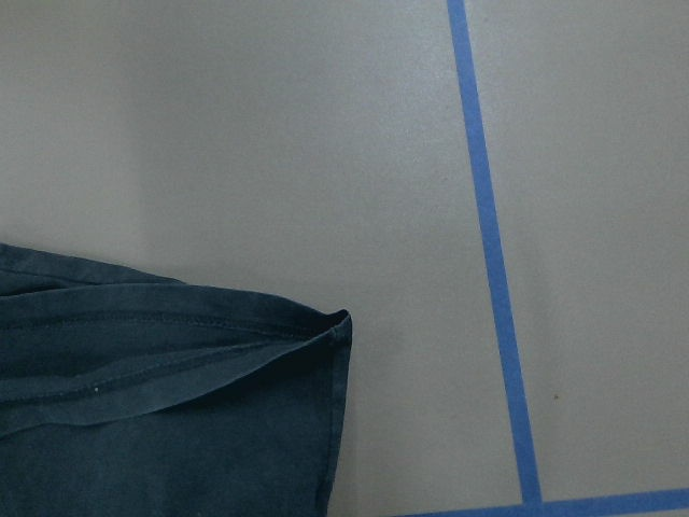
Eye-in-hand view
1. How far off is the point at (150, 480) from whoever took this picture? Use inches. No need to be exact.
Around 11 inches.
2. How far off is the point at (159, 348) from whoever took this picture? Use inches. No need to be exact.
Around 11 inches.
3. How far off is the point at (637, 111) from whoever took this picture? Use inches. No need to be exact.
Around 11 inches.
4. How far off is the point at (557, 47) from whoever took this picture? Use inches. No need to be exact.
Around 12 inches.
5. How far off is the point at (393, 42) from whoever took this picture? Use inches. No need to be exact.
Around 12 inches.
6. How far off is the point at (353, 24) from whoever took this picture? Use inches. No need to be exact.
Around 12 inches.
